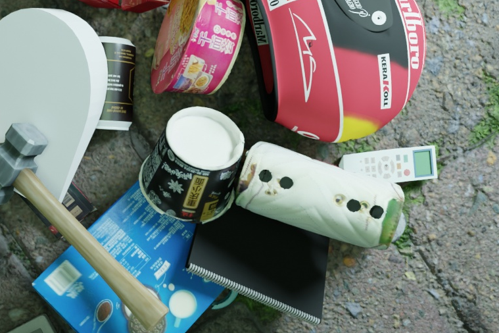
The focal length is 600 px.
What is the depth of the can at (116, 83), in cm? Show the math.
Endpoints: (117, 37), (115, 130)
Actual size ≈ 13.4 cm
Size in pixels = √((117 − 115)² + (130 − 37)²) = 93 px
Depth = focal length × actual size ÷ size in pixels = 600 × 13.4 ÷ 93 = 86.5 cm
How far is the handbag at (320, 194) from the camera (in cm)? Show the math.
Endpoints: (241, 171), (405, 224)
Actual size ≈ 22.3 cm
Size in pixels = √((405 − 241)² + (224 − 171)²) = 172 px
Depth = focal length × actual size ÷ size in pixels = 600 × 22.3 ÷ 172 = 77.8 cm
